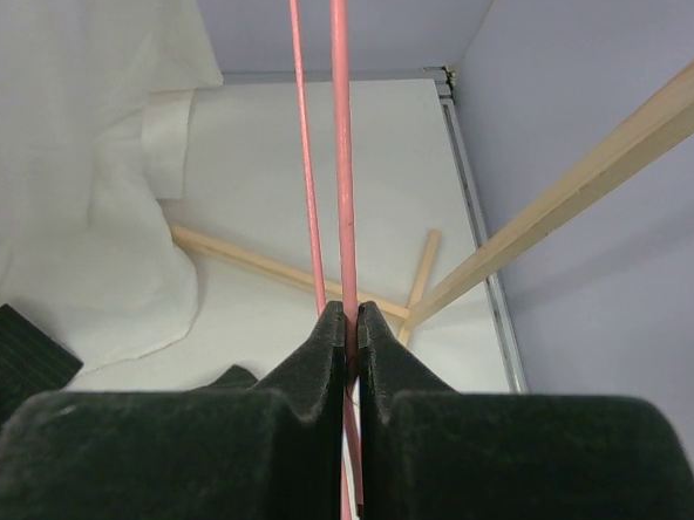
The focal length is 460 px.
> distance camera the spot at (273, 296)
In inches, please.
Estimated at 23.8 in.
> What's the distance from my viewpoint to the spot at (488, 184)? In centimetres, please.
Maybe 71.7 cm.
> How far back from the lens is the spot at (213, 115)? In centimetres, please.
68.6 cm from the camera.
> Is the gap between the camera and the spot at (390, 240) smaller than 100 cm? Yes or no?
yes
